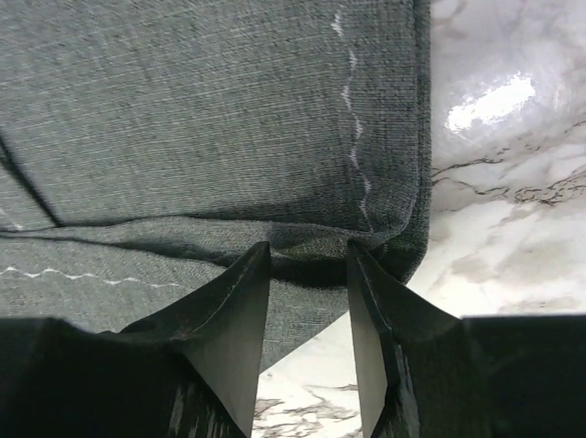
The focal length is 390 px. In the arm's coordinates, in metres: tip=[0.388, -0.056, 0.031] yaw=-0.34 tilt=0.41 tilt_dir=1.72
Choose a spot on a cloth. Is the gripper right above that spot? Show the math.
Cloth: at (201, 108)
Going straight down, the gripper lands at: (312, 239)
Offset right in the picture ≈ -0.038 m
Offset up in the picture ≈ 0.051 m
Picture right, in the arm's axes = (cos(yaw), sin(yaw)) = (cos(-0.34), sin(-0.34)) = (0.943, -0.333)
Picture up, in the arm's axes = (-sin(yaw), cos(yaw)) = (0.333, 0.943)
Move = offset right * picture right + offset up * picture up = -0.038 * (0.943, -0.333) + 0.051 * (0.333, 0.943) = (-0.019, 0.061) m
New position = tip + move = (0.388, -0.056) + (-0.019, 0.061) = (0.369, 0.005) m
Length of the move = sqrt((-0.019)^2 + 0.061^2) = 0.064 m
Lined up (within 0.02 m)? 0.064 >= 0.02, so no
